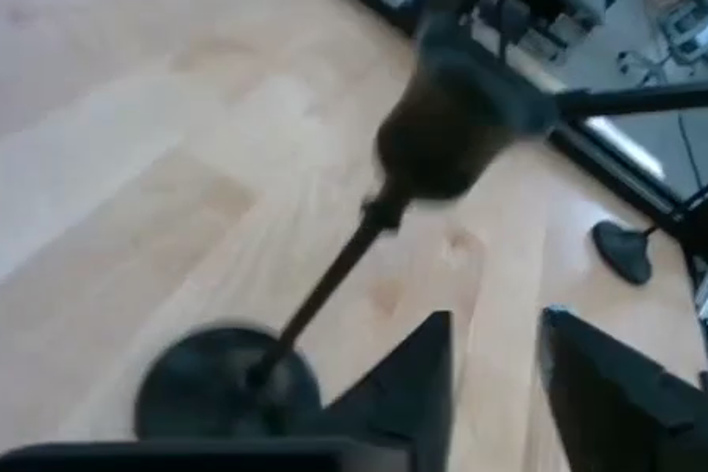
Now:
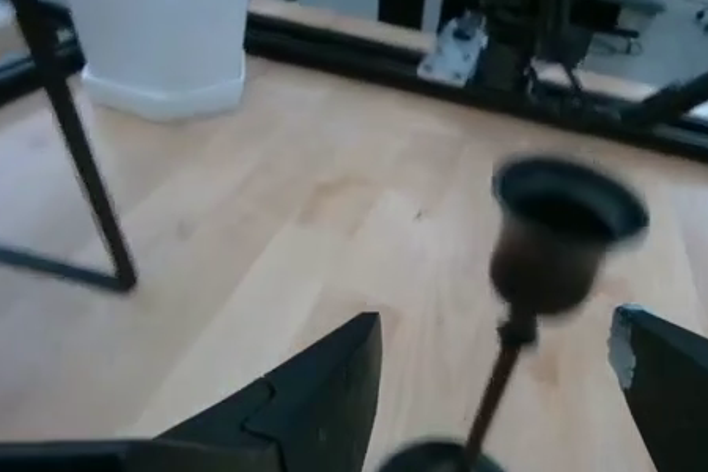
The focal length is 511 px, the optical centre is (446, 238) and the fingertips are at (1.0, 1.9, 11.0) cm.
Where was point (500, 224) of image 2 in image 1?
[405, 86]
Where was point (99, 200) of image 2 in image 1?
out of view
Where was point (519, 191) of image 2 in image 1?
[434, 57]
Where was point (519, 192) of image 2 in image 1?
[433, 58]
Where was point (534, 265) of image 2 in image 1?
[426, 137]
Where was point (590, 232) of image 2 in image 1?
[491, 120]
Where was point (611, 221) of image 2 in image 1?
[512, 123]
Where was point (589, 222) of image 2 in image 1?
[492, 115]
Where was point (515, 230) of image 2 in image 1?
[417, 90]
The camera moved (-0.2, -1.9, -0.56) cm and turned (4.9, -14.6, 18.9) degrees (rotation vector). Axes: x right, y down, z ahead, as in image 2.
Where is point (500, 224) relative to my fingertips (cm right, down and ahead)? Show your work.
Same point in image 1: (405, 86)
Lens distortion: small
Without the rotation = (405, 86) rotated by (-4.9, 14.6, -18.9) degrees = (494, 132)
Parallax in y = 132 - 224 = -92 px
Pixels from centre = 132 - 238 = -106 px
Depth = (focal length × move down - pixels from centre × move ahead) / parallax = (511 × (-1.9) - (-106) × (-0.56)) / (-92) = (-970.9 - 59.36) / (-92) = -1030.26 / (-92) = 11.2 cm
Right of the camera = (x - centre x) × depth / focal length = (500 - 446) × 11.2 / 511 = 1.2 cm
Down from the camera = (y - centre y) × depth / focal length = (224 - 238) × 11.2 / 511 = -0.3 cm
From the fingertips = (right, down, depth) - fingertips = (1.2, -0.3, 11.2) - (1.0, 1.9, 11.0) = (0.2, -2.2, 0.2) cm
Between the fingers? no
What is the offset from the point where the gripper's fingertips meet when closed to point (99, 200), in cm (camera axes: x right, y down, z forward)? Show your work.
Same point in image 1: out of view, so can't triangulate
Depth by eye ≈ 23.7 cm
Right of the camera ≈ -16.3 cm
Down from the camera ≈ -1.8 cm
From the fingertips = (right, down, depth) - fingertips = (-16.3, -1.8, 23.7) - (1.0, 1.9, 11.0) = (-17.3, -3.7, 12.7) cm
Between the fingers? no
